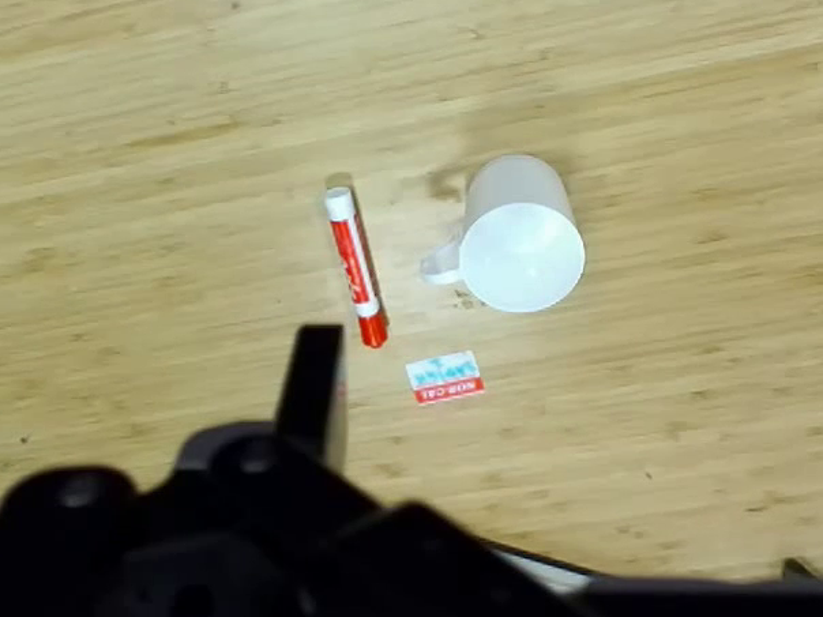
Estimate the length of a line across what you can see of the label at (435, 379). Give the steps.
Real size ≈ 5.0 cm
Opposite edges: (412, 385), (478, 370)
Size in pixels = √((478 - 412)² + (385 - 370)²) = 68 px
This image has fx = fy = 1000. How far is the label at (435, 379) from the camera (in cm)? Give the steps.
Depth = focal length × real size / size in pixels = 1000 × 5.0 / 68 = 73.5 cm
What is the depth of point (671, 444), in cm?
75.4
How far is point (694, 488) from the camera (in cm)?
77.6
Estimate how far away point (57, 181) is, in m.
0.66
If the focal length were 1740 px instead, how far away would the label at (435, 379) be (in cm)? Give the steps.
Depth = focal length × real size / size in pixels = 1740 × 5.0 / 68 = 127.9 cm
